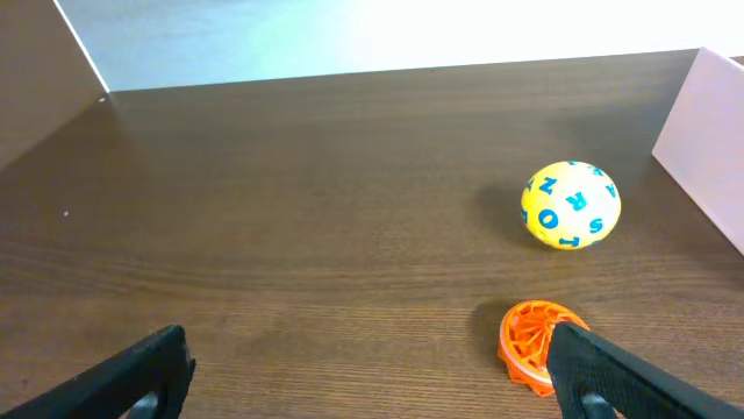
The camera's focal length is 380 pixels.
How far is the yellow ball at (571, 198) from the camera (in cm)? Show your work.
Actual span ≈ 6.3 cm
Endpoints: (571, 161), (571, 249)
Span in pixels = 249 − 161 = 88 px
Distance from the camera = focal length × actual span / span in pixels = 380 × 6.3 / 88 = 27.2 cm
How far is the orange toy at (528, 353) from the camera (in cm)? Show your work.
Actual span ≈ 5.3 cm
Endpoints: (513, 381), (556, 304)
Span in pixels = √((556 − 513)² + (381 − 304)²) = 88 px
Distance from the camera = focal length × actual span / span in pixels = 380 × 5.3 / 88 = 22.9 cm
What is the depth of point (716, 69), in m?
0.285
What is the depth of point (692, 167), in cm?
31.3
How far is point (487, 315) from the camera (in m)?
0.256
